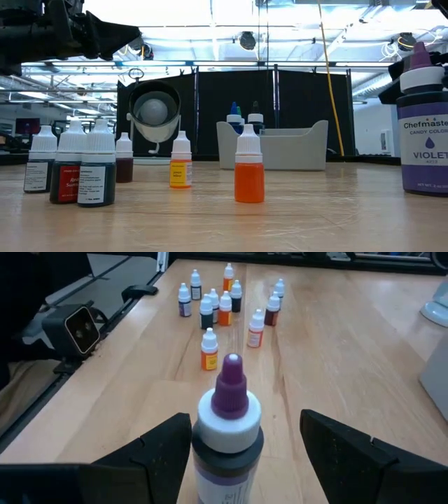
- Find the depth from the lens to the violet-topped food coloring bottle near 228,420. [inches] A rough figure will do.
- roughly 4 inches
